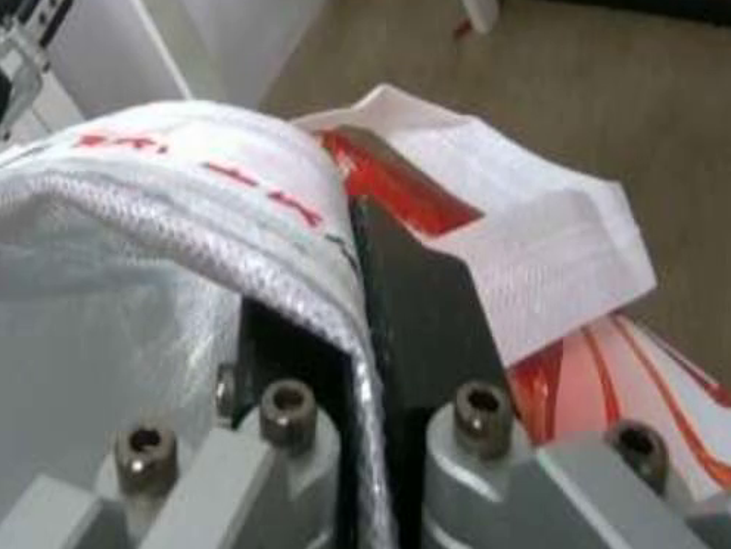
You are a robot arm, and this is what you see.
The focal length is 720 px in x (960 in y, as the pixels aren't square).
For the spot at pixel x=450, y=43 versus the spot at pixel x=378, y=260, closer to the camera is the spot at pixel x=378, y=260.
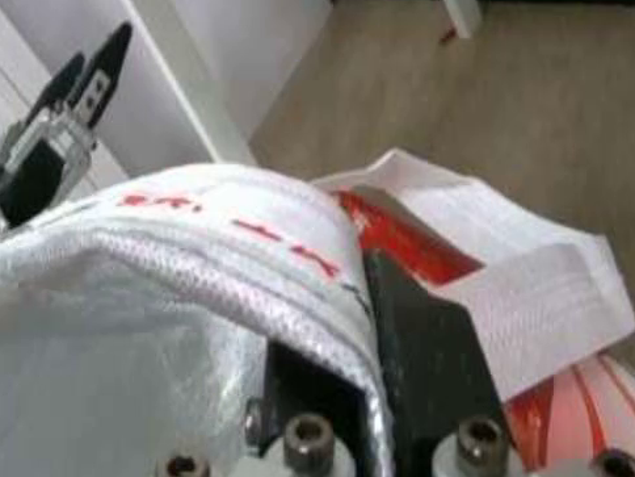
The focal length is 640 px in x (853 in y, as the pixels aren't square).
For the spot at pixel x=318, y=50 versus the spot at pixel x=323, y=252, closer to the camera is the spot at pixel x=323, y=252.
